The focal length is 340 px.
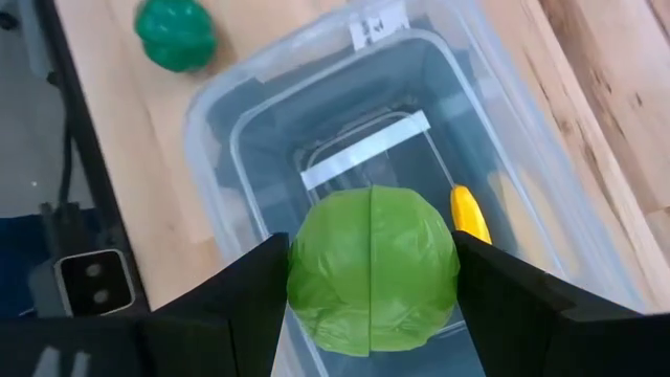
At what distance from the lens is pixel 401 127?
0.20m

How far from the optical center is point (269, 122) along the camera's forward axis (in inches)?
6.81

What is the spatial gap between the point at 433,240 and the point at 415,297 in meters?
0.01

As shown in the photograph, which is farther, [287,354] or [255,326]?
[287,354]

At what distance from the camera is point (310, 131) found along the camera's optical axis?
7.96 inches

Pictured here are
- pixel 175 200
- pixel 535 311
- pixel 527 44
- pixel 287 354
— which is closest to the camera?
pixel 535 311

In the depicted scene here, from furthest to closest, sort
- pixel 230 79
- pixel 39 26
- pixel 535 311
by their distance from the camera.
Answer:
pixel 39 26 → pixel 230 79 → pixel 535 311

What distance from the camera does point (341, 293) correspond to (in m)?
0.09

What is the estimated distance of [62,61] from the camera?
269 mm

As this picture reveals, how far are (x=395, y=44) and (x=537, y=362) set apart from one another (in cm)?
12.5

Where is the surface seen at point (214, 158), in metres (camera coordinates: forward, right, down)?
(0.143, -0.054, -0.013)

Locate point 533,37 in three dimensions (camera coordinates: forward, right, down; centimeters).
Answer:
(18.8, 10.7, -8.5)

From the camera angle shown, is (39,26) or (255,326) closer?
(255,326)

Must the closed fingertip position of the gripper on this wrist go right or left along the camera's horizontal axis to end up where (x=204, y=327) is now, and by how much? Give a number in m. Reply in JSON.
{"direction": "left", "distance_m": 0.032}

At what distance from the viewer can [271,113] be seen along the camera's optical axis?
0.549ft

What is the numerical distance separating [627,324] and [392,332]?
5.3 cm

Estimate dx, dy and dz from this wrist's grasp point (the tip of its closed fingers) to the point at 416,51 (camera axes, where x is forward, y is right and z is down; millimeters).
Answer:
(45, 23, -81)

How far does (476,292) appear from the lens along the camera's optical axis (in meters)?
0.09

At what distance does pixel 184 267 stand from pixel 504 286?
0.721ft

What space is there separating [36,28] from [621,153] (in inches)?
16.87

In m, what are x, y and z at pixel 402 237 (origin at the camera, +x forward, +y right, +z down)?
(0.086, 0.015, 0.012)

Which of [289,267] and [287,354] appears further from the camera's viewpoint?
[287,354]

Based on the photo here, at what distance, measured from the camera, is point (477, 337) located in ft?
0.28

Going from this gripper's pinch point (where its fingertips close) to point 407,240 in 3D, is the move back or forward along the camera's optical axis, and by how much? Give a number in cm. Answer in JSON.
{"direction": "back", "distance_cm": 2.3}

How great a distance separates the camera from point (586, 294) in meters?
0.07

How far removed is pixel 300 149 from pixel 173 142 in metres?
0.10

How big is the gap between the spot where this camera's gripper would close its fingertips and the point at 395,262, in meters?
0.03
